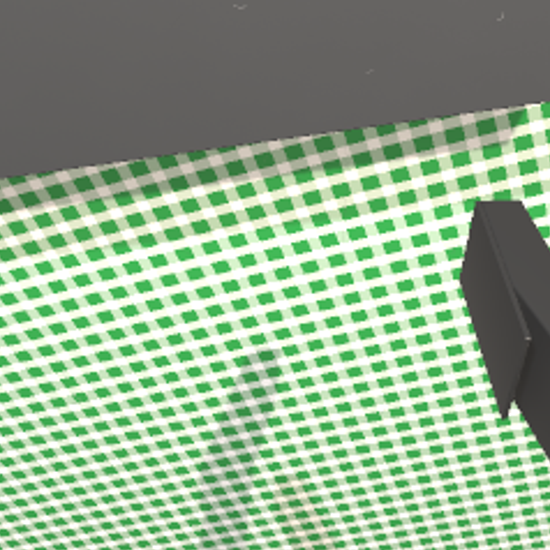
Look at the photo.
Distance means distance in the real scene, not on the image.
What's the straight distance from the point at (227, 21) over to the point at (456, 493)?
=> 22.3 centimeters.
Straight-line distance, the point at (440, 176) to the point at (199, 172)?
=> 6.5 centimeters.
How far away does the point at (199, 172) sit from the point where this was shot?
=> 24.4 centimeters.
